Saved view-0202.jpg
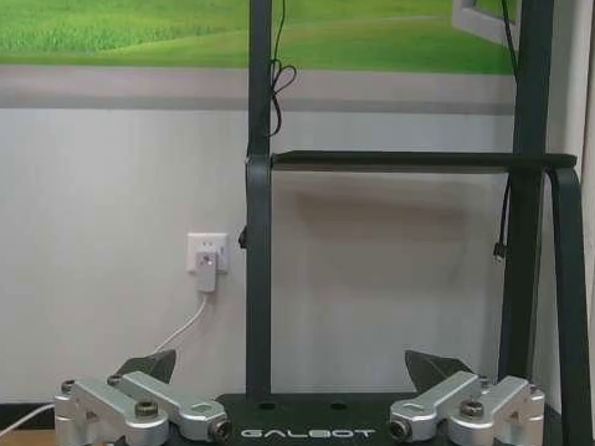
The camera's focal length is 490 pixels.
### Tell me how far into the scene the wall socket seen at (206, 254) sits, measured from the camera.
1010mm

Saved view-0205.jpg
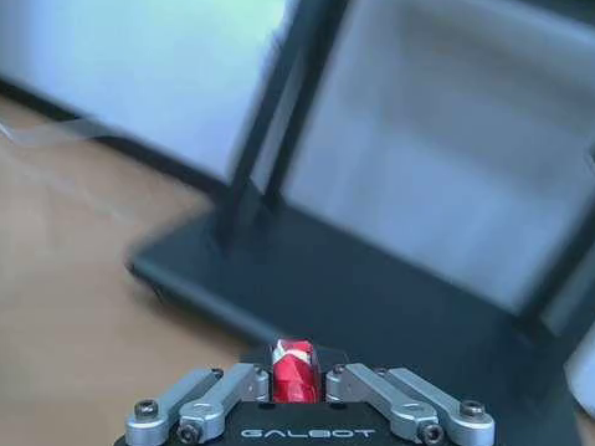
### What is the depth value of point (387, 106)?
974mm

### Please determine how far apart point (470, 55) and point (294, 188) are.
430mm

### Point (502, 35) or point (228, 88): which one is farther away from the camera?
point (228, 88)

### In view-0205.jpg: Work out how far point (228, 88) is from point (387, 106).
340mm

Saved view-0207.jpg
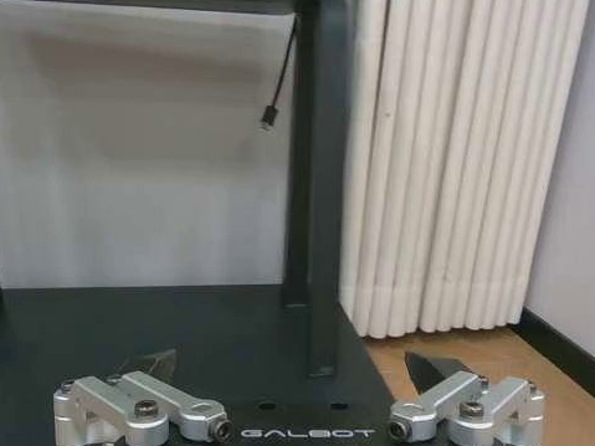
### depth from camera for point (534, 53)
815mm

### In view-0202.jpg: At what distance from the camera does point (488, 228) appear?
1120mm

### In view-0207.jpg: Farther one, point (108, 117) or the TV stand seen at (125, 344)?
point (108, 117)

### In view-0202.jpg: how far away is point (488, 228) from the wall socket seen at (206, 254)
631mm

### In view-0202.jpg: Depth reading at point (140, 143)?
1006mm

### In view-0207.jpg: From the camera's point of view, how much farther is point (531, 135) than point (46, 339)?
145mm

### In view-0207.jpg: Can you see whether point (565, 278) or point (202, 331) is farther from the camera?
point (565, 278)

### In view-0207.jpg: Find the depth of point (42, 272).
889mm

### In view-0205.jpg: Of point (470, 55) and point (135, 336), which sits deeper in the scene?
point (470, 55)

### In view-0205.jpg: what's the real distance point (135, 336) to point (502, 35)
789mm

